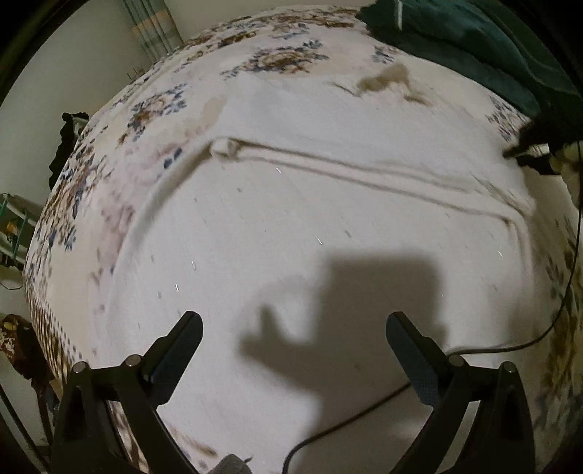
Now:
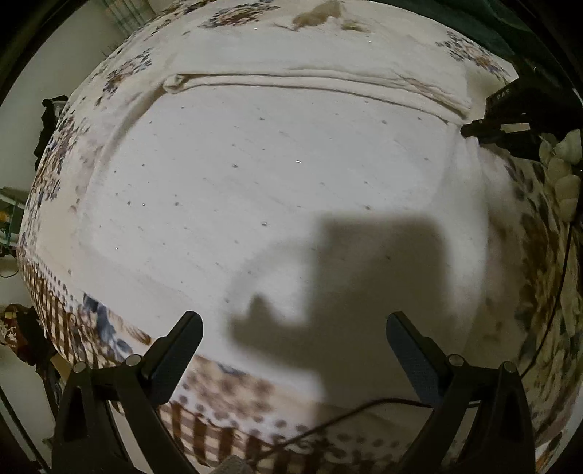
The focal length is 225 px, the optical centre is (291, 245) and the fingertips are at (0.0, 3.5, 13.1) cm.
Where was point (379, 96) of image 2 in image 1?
[459, 205]
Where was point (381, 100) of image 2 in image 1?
[460, 209]
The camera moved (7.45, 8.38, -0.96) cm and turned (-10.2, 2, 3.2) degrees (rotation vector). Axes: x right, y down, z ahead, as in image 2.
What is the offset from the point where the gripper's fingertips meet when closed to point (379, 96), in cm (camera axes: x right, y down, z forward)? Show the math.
Same point in image 1: (459, 205)
Lens distortion: too large to triangulate
Estimated depth ≈ 19.4 cm
Right of the camera ≈ 9.8 cm
Down from the camera ≈ -16.5 cm
From the fingertips = (right, down, depth) − fingertips = (9.8, -16.5, 19.4) − (0.0, 3.5, 13.1) = (9.8, -20.0, 6.3) cm
If I closed now, would that point be between the fingertips? no
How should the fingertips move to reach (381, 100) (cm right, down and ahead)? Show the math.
Same point in image 1: (460, 209)
Lens distortion: too large to triangulate
Estimated depth ≈ 19.6 cm
Right of the camera ≈ 10.0 cm
Down from the camera ≈ -16.1 cm
From the fingertips = (right, down, depth) − fingertips = (10.0, -16.1, 19.6) − (0.0, 3.5, 13.1) = (10.0, -19.6, 6.5) cm
If I closed now, would that point be between the fingertips? no
